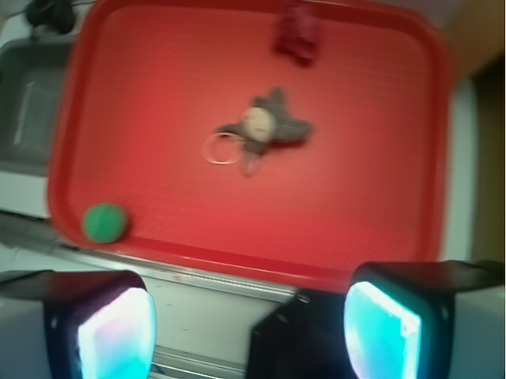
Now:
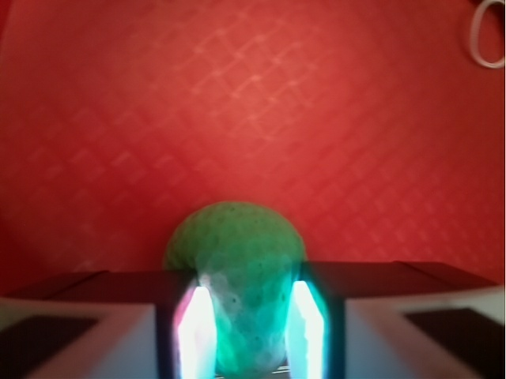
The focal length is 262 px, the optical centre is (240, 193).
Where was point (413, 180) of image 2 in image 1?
[186, 208]
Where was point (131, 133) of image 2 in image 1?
[97, 187]
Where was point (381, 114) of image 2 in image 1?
[172, 184]
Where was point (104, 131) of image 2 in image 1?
[90, 186]
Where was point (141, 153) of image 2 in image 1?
[99, 193]
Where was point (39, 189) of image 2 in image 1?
[73, 200]
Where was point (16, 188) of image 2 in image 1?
[67, 199]
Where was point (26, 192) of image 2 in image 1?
[69, 201]
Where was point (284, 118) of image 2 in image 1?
[138, 185]
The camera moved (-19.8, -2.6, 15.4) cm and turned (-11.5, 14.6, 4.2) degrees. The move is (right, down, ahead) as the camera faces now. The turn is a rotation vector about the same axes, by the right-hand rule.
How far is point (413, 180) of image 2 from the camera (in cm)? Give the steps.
In image 1: (186, 208)
Lens distortion: too large to triangulate
Depth ~ 10.1 cm
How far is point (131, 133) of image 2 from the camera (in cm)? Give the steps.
In image 1: (97, 187)
Lens distortion: small
Corrected for the turn = (97, 187) rotated by (11.5, -14.6, -4.2) degrees = (-14, 142)
Parallax in x = -14 - 131 = -145 px
Pixels from centre = -14 - 240 = -254 px
Depth = (focal length * move right - pixels from centre * move ahead) / parallax = (262 * (-19.8) - (-254) * 15.4) / (-145) = (-5187.6 - (-3911.6)) / (-145) = -1276 / (-145) = 8.8 cm
